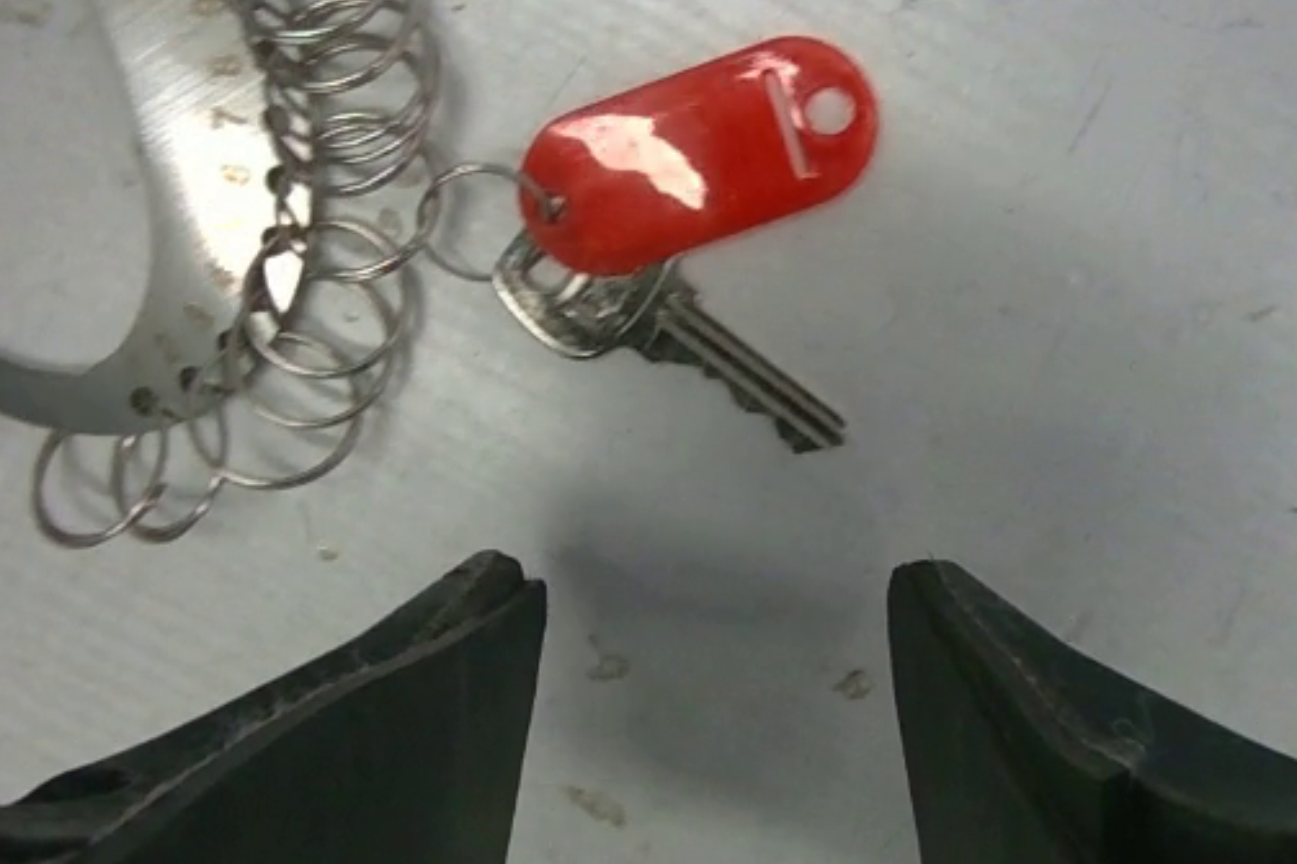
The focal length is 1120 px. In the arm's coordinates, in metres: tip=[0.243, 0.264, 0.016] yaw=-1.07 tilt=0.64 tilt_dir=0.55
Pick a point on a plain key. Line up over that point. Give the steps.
Plain key: pixel (731, 375)
Where the gripper would land: (714, 538)
Offset right in the image ≈ 0.003 m
Offset up in the image ≈ 0.024 m
Image right, in the arm's axes = (cos(yaw), sin(yaw)) = (cos(-1.07), sin(-1.07)) = (0.480, -0.877)
Image up, in the arm's axes = (-sin(yaw), cos(yaw)) = (0.877, 0.480)
Move = offset right * image right + offset up * image up = 0.003 * (0.480, -0.877) + 0.024 * (0.877, 0.480) = (0.022, 0.009) m
Target = tip + move = (0.243, 0.264) + (0.022, 0.009) = (0.265, 0.273) m
Length of the move = sqrt(0.022^2 + 0.009^2) = 0.024 m
Lined up to begin with (within 0.02 m)? 0.024 >= 0.02, so no
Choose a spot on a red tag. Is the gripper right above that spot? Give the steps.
Red tag: pixel (694, 153)
Where the gripper would land: (714, 538)
Offset right in the image ≈ -0.002 m
Offset up in the image ≈ 0.054 m
Image right, in the arm's axes = (cos(yaw), sin(yaw)) = (cos(-1.07), sin(-1.07)) = (0.480, -0.877)
Image up, in the arm's axes = (-sin(yaw), cos(yaw)) = (0.877, 0.480)
Move = offset right * image right + offset up * image up = -0.002 * (0.480, -0.877) + 0.054 * (0.877, 0.480) = (0.046, 0.028) m
Target = tip + move = (0.243, 0.264) + (0.046, 0.028) = (0.289, 0.292) m
Length of the move = sqrt(0.046^2 + 0.028^2) = 0.054 m
Lined up (within 0.02 m)? 0.054 >= 0.02, so no
